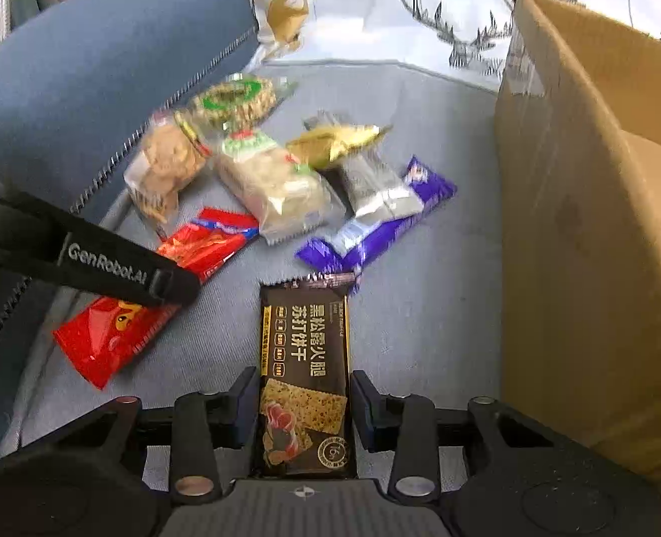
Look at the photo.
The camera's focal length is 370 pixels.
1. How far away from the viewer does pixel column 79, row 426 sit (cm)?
6.6 centimeters from the camera.
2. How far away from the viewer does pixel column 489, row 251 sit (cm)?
21.7 centimeters from the camera.
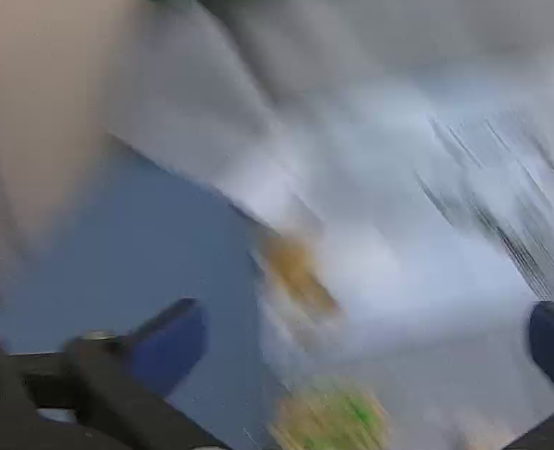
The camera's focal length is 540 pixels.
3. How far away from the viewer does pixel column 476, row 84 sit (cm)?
53.5 centimeters from the camera.
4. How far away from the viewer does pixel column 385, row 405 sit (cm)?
37.3 centimeters from the camera.
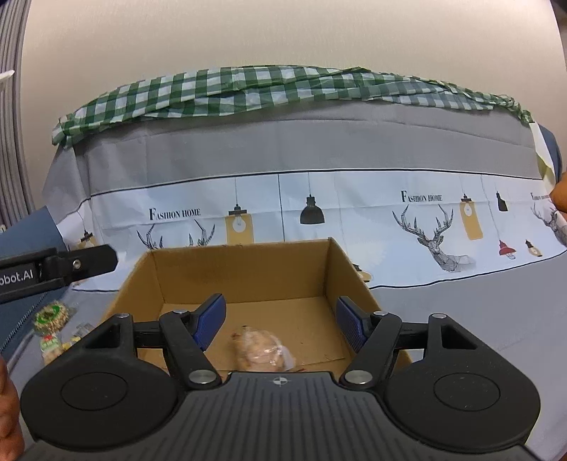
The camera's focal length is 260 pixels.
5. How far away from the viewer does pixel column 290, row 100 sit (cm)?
54.4 centimeters from the camera.
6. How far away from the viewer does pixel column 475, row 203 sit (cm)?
59.6 centimeters from the camera.
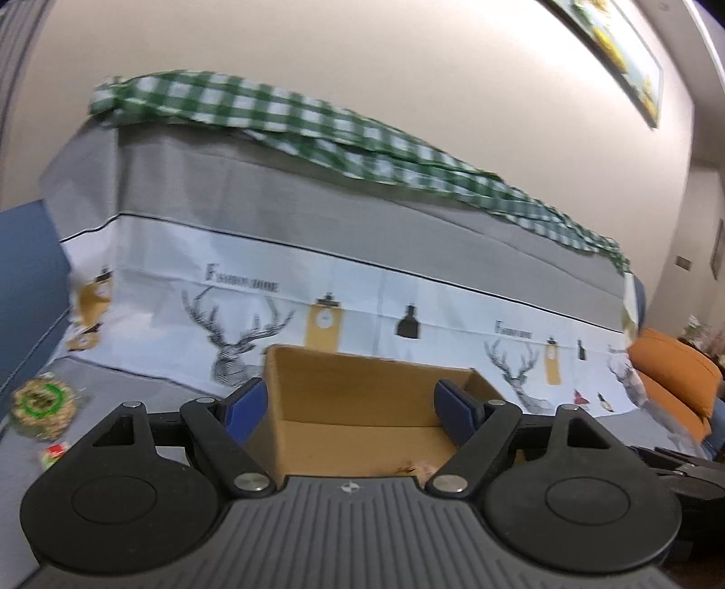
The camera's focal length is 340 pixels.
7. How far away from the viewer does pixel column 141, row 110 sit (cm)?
38.4 centimeters from the camera.
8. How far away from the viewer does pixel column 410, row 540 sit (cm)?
4.6 centimeters from the camera.
